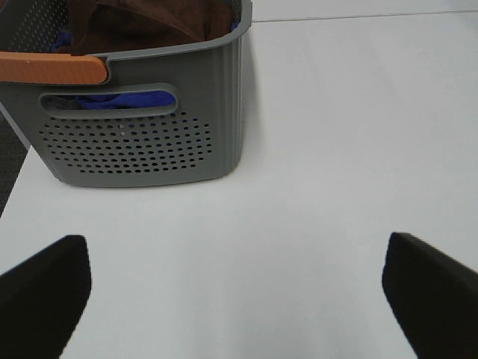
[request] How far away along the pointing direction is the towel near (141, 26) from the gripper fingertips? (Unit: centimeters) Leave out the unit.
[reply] 39.0
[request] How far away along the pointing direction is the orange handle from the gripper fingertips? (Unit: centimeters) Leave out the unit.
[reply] 20.2
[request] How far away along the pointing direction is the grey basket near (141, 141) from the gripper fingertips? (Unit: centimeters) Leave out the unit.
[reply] 25.8
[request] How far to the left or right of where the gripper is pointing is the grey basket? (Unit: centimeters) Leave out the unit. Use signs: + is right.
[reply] -9.4
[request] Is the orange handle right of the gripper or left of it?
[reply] left
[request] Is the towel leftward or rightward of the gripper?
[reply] left
